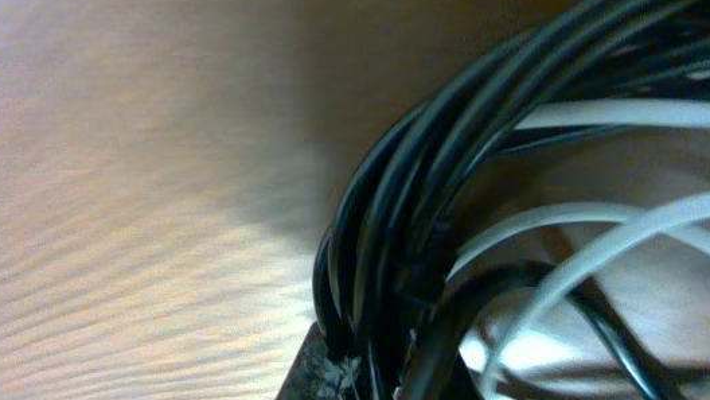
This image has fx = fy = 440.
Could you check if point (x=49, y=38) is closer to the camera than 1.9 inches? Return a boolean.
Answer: false
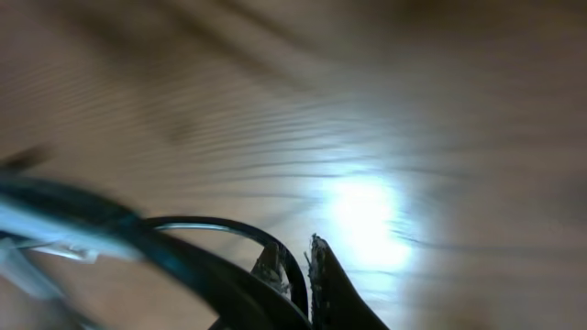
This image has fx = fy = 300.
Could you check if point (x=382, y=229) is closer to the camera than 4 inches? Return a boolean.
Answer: false
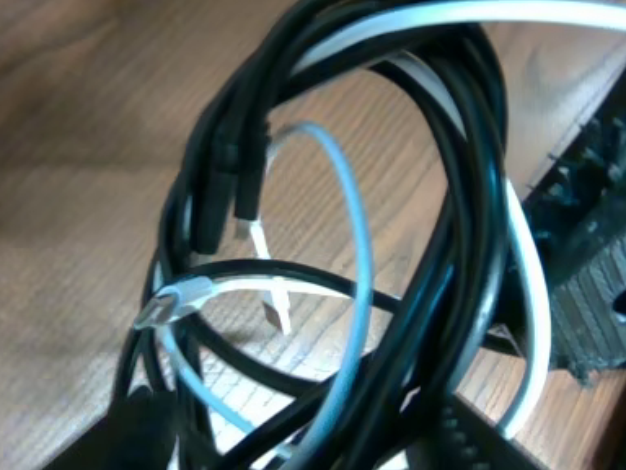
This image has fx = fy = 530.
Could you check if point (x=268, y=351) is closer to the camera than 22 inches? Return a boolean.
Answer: true
